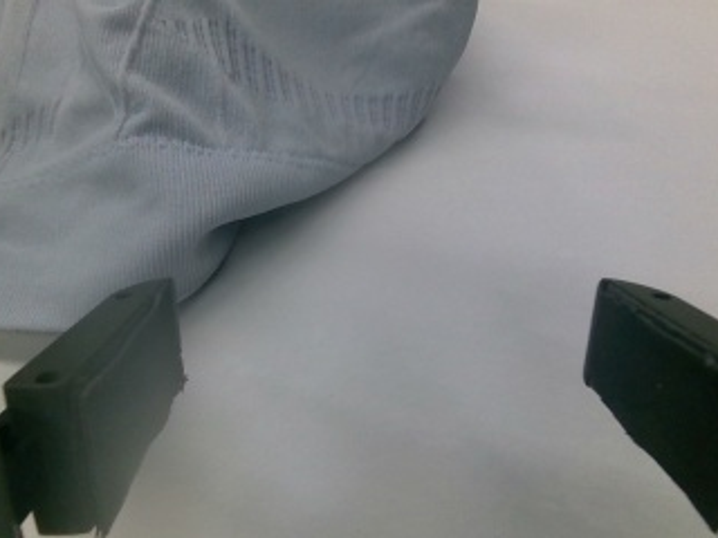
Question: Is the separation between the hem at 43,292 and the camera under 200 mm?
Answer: Yep

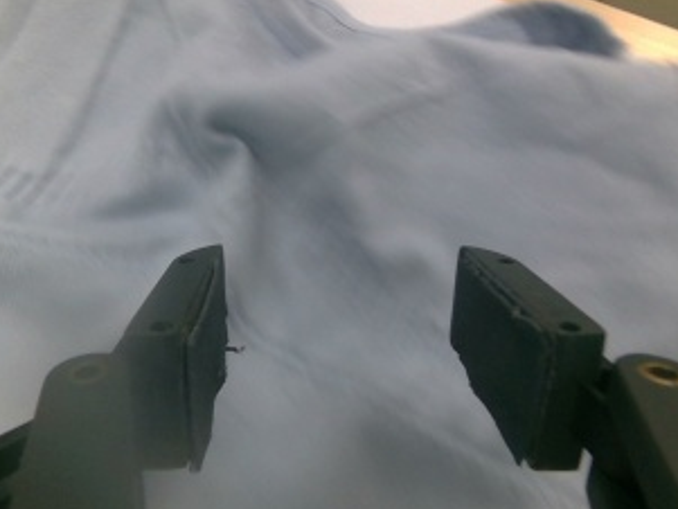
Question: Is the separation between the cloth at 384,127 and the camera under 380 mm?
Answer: Yep

